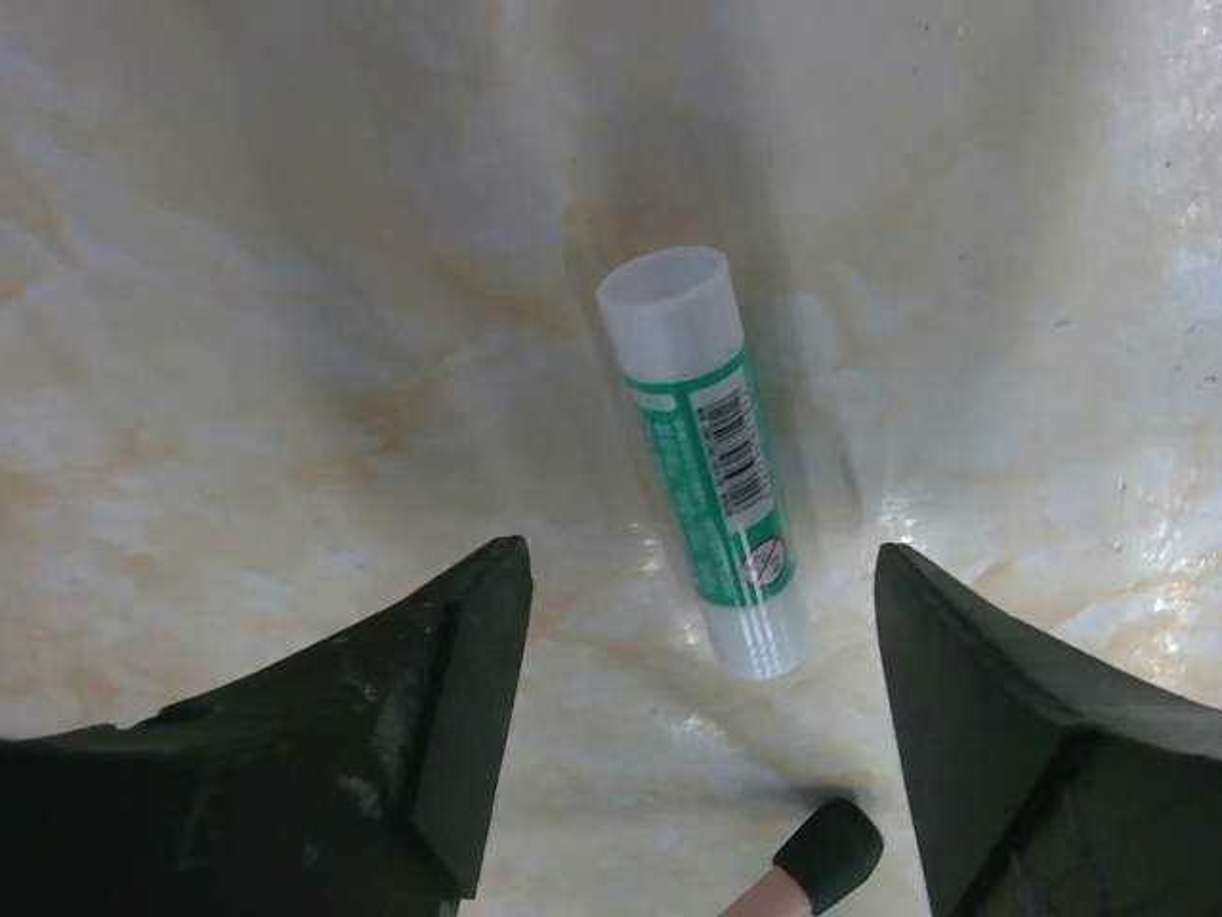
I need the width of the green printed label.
about 17 millimetres
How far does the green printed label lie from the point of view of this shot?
about 127 millimetres
